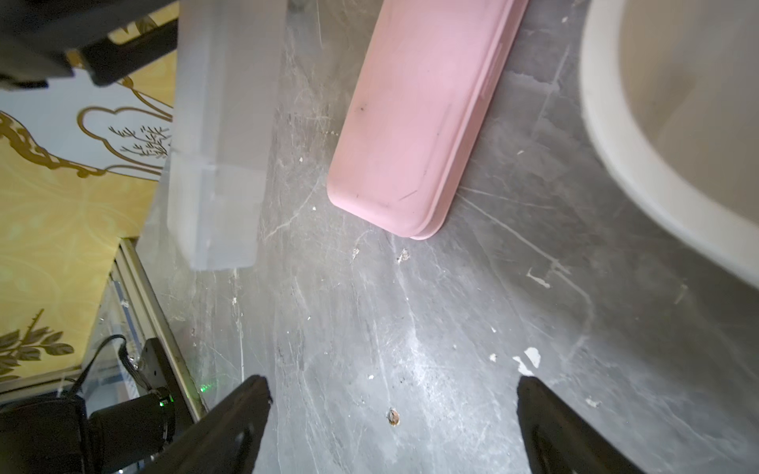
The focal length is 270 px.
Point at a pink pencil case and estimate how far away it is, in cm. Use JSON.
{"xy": [418, 114], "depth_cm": 16.6}
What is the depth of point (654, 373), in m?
0.124
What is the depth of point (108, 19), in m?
0.075
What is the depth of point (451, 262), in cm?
17.7
